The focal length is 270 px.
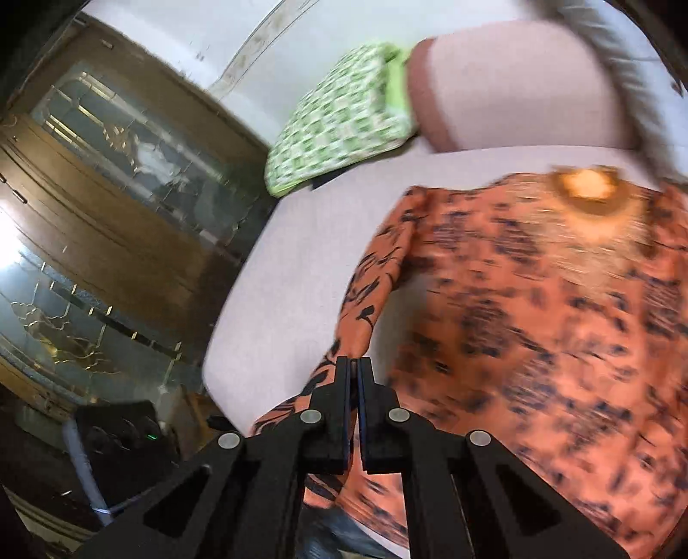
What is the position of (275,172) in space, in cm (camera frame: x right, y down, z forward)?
(-20.7, -34.5, 68.7)

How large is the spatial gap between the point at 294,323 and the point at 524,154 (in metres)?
0.545

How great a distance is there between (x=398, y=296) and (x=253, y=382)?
0.373 m

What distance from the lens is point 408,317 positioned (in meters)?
0.343

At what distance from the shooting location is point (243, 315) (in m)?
0.645

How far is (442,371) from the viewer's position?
28.1 cm

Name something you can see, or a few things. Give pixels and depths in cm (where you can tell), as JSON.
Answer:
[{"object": "pink bolster", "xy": [508, 86]}, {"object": "green checked cushion", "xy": [340, 124], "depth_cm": 50.8}]

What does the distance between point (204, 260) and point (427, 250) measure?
990 millimetres

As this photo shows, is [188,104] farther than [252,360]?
Yes

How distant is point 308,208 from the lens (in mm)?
657

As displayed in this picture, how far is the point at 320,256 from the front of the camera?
538mm

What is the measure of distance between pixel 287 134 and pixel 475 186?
528 millimetres

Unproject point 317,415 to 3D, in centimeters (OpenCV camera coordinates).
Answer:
(-1.0, 4.0, 8.0)

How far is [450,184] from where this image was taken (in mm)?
410

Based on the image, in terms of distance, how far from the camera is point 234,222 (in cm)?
105.4

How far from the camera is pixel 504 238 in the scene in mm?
299

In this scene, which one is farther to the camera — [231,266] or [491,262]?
[231,266]

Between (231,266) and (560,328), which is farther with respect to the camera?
(231,266)
